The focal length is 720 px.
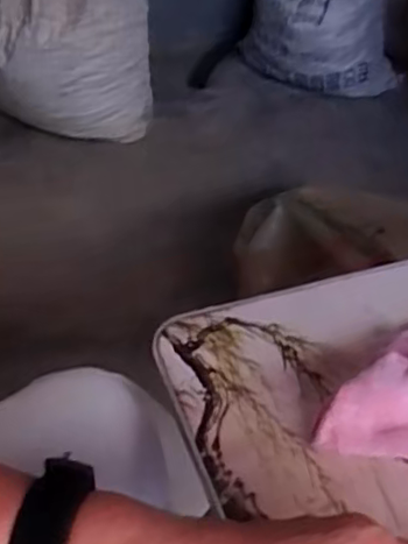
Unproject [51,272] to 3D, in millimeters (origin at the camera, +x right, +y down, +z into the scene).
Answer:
(-255, -1, 1218)

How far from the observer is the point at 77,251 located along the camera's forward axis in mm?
1255

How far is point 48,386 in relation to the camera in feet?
1.528

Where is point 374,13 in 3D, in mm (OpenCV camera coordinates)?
(392, -595, 1601)

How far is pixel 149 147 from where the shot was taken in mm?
1494

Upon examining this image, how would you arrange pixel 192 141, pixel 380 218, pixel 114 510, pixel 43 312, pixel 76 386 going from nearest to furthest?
pixel 114 510 → pixel 76 386 → pixel 380 218 → pixel 43 312 → pixel 192 141

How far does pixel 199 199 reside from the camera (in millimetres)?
1393

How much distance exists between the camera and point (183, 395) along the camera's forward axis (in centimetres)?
45.6

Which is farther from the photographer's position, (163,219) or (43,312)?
(163,219)

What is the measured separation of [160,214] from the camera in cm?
134.2

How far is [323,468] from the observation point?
0.423 m

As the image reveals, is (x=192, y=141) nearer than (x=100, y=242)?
No

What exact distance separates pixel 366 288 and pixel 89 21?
976mm

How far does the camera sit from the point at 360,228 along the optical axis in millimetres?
1012

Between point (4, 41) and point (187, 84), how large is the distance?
0.483 meters

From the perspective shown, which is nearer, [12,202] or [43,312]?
[43,312]

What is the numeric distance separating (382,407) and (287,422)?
0.193ft

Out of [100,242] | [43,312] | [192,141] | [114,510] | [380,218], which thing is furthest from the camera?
[192,141]

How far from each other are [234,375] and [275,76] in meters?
1.326

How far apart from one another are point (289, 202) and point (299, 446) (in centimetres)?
69.4

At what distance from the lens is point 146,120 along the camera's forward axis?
4.892 feet

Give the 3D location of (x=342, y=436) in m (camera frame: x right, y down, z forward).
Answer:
(0.080, 0.095, 0.423)

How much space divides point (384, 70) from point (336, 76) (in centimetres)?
14.5
